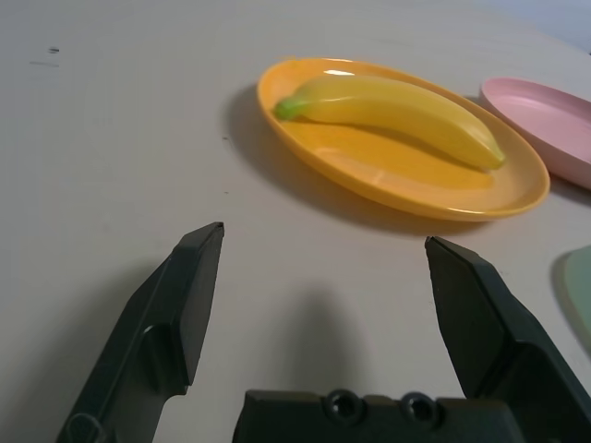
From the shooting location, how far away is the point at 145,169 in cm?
19.2

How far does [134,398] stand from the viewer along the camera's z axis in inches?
2.77

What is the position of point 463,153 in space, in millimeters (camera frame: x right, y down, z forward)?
(114, -48, 248)

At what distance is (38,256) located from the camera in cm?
14.1

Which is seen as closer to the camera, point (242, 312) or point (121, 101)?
point (242, 312)

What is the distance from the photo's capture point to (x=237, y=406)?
0.117 meters

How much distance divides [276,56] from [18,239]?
27.1 centimetres

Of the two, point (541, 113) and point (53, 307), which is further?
point (541, 113)

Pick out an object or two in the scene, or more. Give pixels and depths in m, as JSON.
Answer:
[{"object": "yellow-orange plate", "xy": [416, 180], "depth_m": 0.232}]

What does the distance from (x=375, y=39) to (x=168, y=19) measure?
232mm

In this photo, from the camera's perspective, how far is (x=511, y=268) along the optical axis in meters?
0.191

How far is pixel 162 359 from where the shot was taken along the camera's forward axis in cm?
8.2

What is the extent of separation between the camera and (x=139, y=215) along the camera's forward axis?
16.8 centimetres

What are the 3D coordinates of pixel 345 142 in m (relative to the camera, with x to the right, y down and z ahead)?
(0.034, -0.055, 0.249)

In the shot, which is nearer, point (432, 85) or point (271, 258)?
point (271, 258)

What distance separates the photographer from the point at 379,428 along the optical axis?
57 millimetres

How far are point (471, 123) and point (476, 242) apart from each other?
3.59 inches

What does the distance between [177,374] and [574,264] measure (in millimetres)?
216
